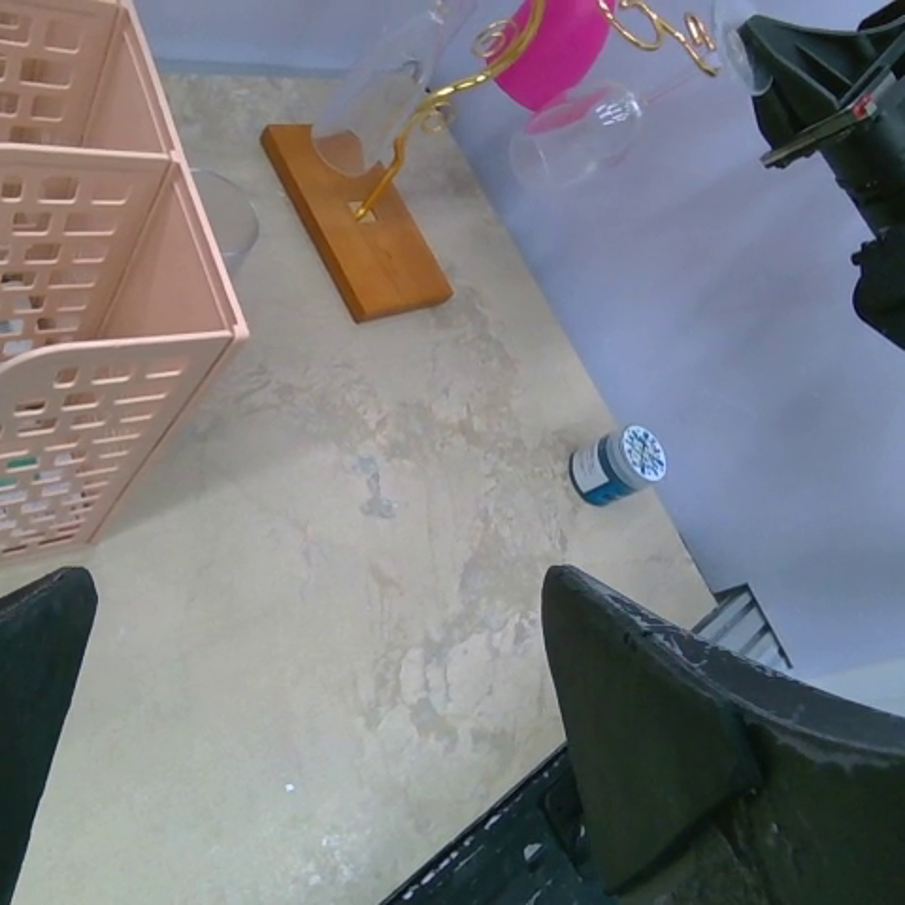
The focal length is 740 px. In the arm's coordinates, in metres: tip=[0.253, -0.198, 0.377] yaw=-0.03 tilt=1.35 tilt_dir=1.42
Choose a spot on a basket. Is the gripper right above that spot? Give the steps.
Basket: pixel (48, 312)
Where the gripper would land: (44, 758)
Gap right in the picture ≈ -0.058 m
Gap up in the picture ≈ 0.184 m
Picture right, in the arm's axes = (cos(yaw), sin(yaw)) = (cos(-0.03), sin(-0.03)) = (1.000, -0.030)
Picture up, in the arm's axes = (-sin(yaw), cos(yaw)) = (0.030, 1.000)
Move = gap right × picture right + gap up × picture up = -0.058 × (1.000, -0.030) + 0.184 × (0.030, 1.000) = (-0.052, 0.186) m
Goal = tip + move = (0.253, -0.198) + (-0.052, 0.186) = (0.201, -0.012) m
Distance to move = √((-0.052)² + 0.186²) = 0.193 m
Lined up (within 0.02 m)? 0.193 ≥ 0.02, so no
